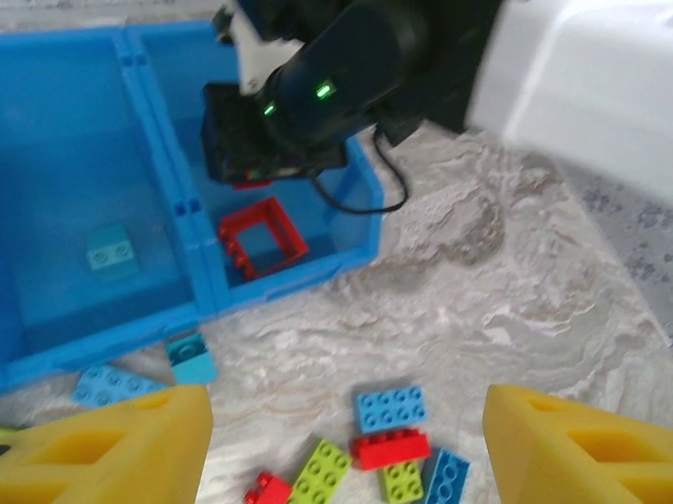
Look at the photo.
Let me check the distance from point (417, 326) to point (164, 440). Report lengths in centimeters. approx. 37.7 cm
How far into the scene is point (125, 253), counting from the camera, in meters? approx. 0.331 m
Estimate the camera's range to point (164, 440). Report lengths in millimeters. approx. 72 mm
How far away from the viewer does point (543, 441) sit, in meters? approx. 0.067 m
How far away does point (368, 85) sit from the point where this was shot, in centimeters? approx. 15.8 cm
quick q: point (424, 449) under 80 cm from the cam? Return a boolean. true
